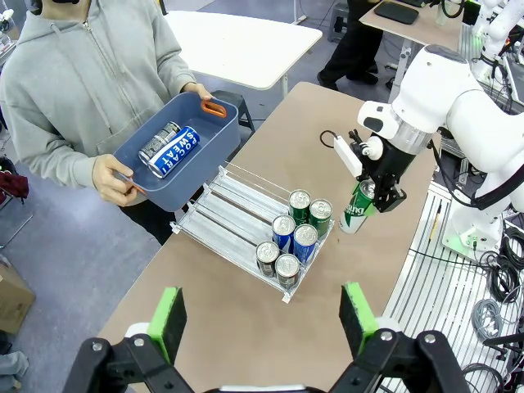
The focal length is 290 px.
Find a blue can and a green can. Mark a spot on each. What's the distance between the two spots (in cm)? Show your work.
Blue can: at (164, 161), depth ≈ 64.6 cm
Green can: at (321, 210), depth ≈ 65.0 cm
Offset in the image plane ≈ 37.2 cm
Depth offset = 65.0 - 64.6 = 0.4 cm
Distance = sqrt(offset in the image plane^2 + depth offset^2) = sqrt(37.2^2 + 0.4^2) = 37.2 cm
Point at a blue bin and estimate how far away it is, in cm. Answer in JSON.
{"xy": [166, 190], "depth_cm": 57.6}
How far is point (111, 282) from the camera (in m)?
1.651
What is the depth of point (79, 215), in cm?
194.1
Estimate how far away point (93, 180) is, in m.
0.562
